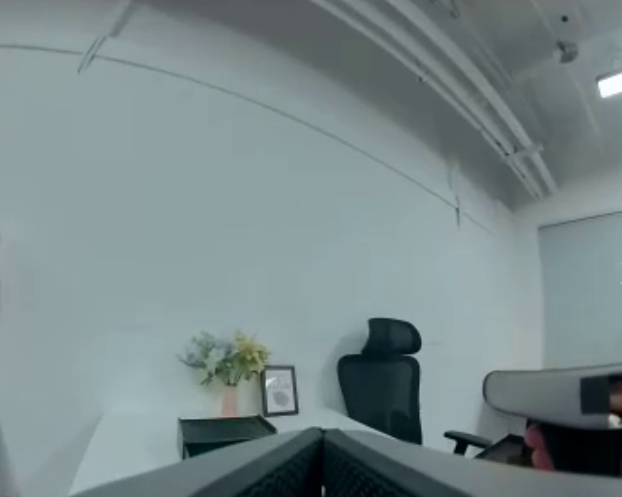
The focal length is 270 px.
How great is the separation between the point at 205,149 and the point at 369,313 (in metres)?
1.102

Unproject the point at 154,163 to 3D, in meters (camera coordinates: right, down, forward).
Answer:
(-0.608, -0.351, 0.995)

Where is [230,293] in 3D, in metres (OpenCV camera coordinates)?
(-0.316, 0.172, 1.034)

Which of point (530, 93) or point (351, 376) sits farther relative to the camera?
point (530, 93)

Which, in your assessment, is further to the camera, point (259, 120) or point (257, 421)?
point (259, 120)

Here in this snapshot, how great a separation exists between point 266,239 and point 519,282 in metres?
2.842

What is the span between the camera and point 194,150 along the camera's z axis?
3.580ft

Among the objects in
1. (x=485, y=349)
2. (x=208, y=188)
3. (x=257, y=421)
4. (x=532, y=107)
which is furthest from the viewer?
(x=532, y=107)

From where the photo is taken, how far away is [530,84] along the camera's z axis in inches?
79.53

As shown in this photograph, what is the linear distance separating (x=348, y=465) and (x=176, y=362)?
3.245 ft

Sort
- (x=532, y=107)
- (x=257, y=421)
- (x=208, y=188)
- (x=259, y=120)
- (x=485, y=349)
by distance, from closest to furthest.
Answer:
1. (x=257, y=421)
2. (x=208, y=188)
3. (x=259, y=120)
4. (x=485, y=349)
5. (x=532, y=107)

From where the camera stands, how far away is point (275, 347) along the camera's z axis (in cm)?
107.1

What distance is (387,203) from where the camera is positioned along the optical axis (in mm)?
1629

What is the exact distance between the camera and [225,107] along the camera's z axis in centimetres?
121.2

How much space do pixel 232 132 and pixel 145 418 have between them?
1.205 meters

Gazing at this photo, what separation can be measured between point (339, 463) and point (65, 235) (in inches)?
43.92

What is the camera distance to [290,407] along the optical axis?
0.965 m

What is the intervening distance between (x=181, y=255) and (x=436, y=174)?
1.893 m

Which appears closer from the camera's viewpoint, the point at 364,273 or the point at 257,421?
the point at 257,421

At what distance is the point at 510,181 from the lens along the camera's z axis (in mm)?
2873

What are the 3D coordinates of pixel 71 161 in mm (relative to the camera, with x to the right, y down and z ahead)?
(-882, -360, 830)

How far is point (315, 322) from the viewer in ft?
3.917

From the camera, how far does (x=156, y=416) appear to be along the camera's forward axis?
74.5cm
